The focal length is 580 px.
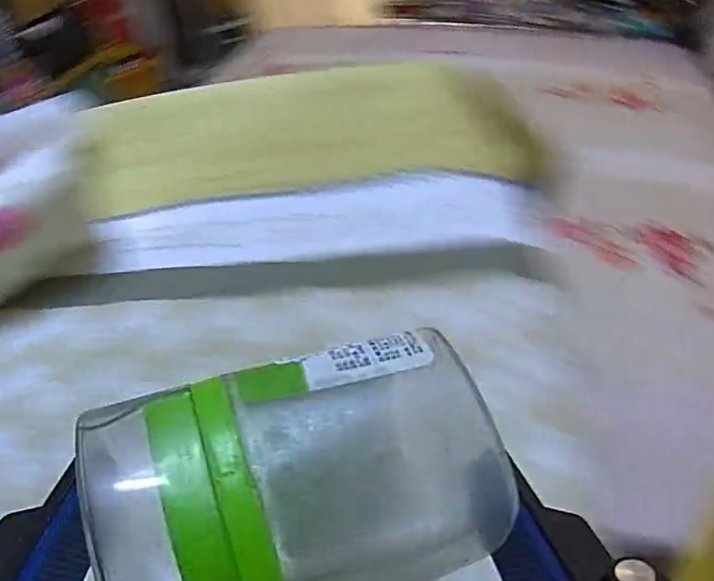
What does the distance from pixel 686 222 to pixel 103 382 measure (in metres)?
1.177

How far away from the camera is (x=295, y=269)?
253 mm

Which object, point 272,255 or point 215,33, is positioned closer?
point 272,255

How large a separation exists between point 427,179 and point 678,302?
81.4 centimetres

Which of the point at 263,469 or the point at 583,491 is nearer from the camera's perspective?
the point at 263,469

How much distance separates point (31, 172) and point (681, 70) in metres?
2.056

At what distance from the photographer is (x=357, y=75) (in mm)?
354

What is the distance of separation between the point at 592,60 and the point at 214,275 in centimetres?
189.1

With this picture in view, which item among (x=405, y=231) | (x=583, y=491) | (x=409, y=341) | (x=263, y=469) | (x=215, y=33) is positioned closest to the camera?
(x=263, y=469)

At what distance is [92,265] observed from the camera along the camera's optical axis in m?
0.273

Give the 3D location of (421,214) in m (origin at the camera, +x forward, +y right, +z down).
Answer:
(0.267, 0.031, -0.035)

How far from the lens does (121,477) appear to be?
0.084 m

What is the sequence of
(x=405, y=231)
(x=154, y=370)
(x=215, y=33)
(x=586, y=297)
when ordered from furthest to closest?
(x=215, y=33) → (x=586, y=297) → (x=405, y=231) → (x=154, y=370)

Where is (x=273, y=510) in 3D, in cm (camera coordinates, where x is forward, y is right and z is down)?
(8.4, -1.2, 3.4)

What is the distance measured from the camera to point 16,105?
5.292 feet

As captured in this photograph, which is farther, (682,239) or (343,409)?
(682,239)

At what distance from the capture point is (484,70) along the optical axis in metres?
1.706

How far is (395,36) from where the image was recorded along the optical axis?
6.778 feet

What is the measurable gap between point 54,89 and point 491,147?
1.934m

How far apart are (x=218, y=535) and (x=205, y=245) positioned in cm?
20.8

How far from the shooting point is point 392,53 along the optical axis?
1.914 metres

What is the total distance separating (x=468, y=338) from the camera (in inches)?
8.43

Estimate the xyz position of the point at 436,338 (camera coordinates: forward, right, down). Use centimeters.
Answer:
(10.8, 1.5, 0.9)
